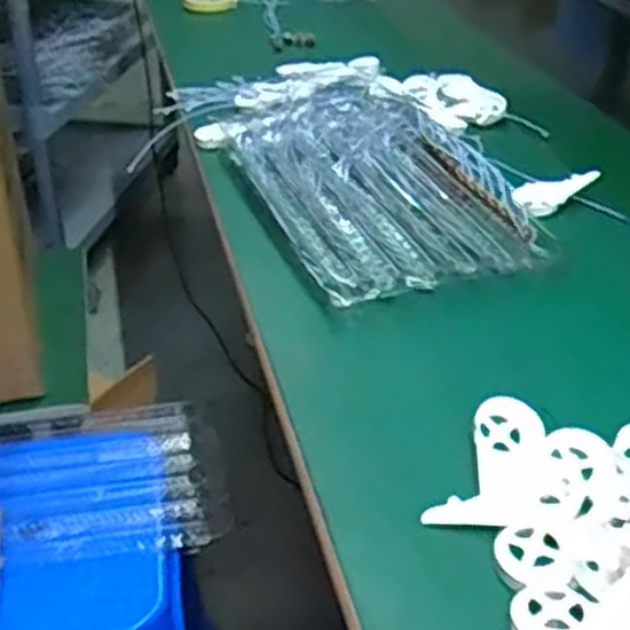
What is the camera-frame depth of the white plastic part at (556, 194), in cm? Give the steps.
Opposite edges: (511, 192), (601, 176)
Actual size across the line of sight ≈ 9.3 cm
Apparent size = √((601 − 511)² + (192 − 176)²) = 91 px
Focal length ≈ 880 px
Depth = focal length × actual size / apparent size = 880 × 9.3 / 91 = 89.9 cm
